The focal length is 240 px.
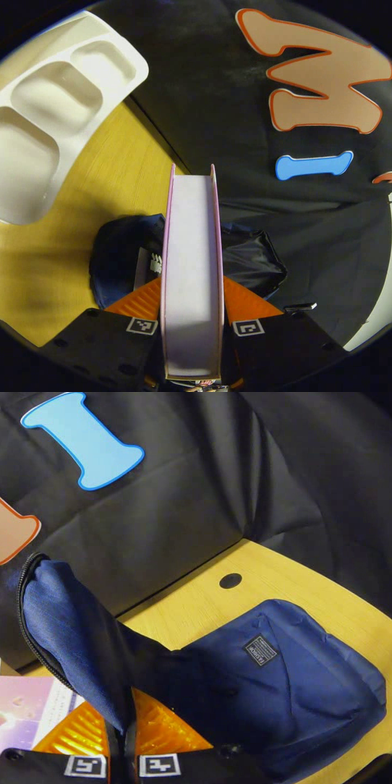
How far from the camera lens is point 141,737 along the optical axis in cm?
8.1

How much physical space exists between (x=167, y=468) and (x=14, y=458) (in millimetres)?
322

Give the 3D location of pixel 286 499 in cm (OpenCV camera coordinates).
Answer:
(28.6, -28.5, 60.7)

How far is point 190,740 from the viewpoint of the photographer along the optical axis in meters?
0.08

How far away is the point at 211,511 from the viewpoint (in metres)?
0.56

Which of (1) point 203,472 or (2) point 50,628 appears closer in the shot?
(2) point 50,628

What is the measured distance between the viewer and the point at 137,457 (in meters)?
0.40

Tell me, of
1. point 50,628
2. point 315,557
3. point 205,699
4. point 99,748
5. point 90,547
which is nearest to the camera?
point 99,748

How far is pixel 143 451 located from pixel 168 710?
50.2 cm

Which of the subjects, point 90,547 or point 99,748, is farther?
point 90,547

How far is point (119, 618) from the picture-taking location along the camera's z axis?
600 mm

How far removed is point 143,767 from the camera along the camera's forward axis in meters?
0.06

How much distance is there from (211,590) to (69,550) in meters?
0.34

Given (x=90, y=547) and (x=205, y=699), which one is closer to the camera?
(x=205, y=699)

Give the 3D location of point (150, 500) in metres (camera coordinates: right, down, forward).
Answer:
(-0.088, -0.216, 0.467)

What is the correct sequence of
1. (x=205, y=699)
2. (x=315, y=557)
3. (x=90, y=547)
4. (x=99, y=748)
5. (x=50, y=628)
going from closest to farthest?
1. (x=99, y=748)
2. (x=50, y=628)
3. (x=205, y=699)
4. (x=90, y=547)
5. (x=315, y=557)

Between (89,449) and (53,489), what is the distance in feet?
0.38

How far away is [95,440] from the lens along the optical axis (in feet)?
1.12

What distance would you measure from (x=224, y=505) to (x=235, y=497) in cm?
4.3

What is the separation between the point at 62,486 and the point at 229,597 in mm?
438

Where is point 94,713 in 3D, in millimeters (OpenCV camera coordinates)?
(-45, 72, 91)

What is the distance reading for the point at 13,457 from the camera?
0.27 metres

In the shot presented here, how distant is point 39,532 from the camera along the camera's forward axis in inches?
14.71
